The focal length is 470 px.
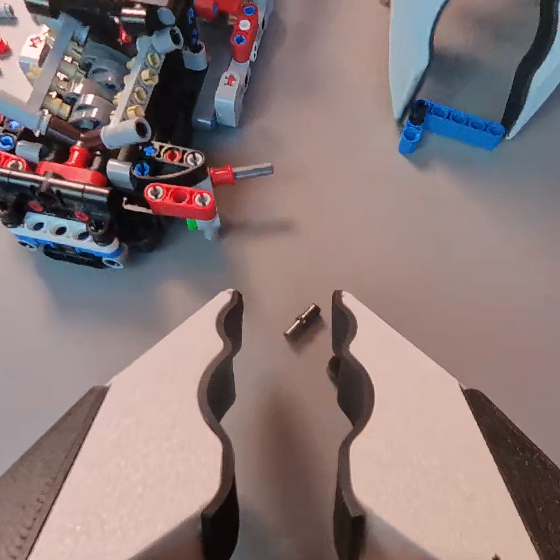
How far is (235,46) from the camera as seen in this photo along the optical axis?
0.20 metres

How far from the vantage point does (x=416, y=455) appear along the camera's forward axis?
0.08 m

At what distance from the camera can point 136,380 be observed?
95 mm

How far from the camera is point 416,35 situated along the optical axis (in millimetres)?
183

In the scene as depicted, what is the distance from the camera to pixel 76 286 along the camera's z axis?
17.8 cm

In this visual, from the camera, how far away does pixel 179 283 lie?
0.589ft

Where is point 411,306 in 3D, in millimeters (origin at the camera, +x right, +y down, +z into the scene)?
(50, 12, 177)

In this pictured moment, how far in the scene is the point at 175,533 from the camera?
0.206 feet

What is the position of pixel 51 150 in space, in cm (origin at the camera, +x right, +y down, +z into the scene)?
(-7.9, -4.2, 17.1)

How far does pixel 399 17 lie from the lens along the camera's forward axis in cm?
18.2

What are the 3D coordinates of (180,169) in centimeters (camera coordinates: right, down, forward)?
(-3.5, -3.6, 17.1)

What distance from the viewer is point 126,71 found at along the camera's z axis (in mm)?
178
